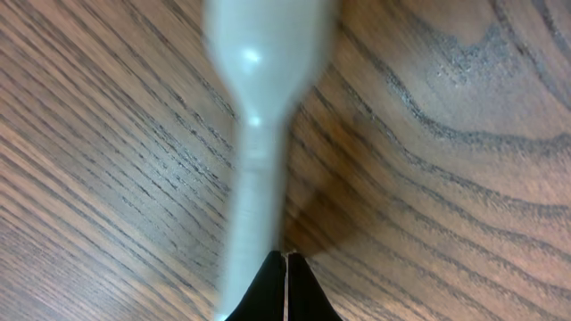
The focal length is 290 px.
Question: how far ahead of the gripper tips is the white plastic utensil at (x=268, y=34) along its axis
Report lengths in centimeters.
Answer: 1 cm in the pointing direction.

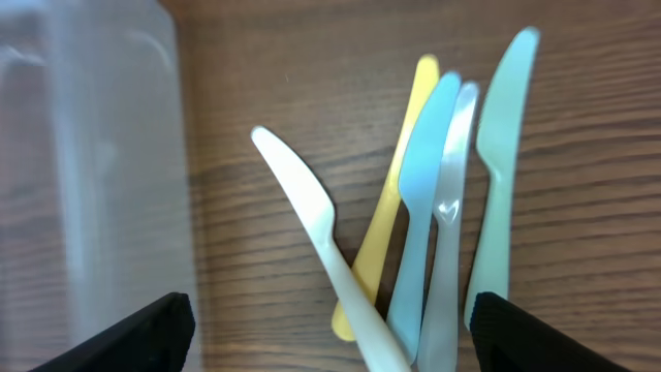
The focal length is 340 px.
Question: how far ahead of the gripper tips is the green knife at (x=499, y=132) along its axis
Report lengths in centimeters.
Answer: 11 cm in the pointing direction.

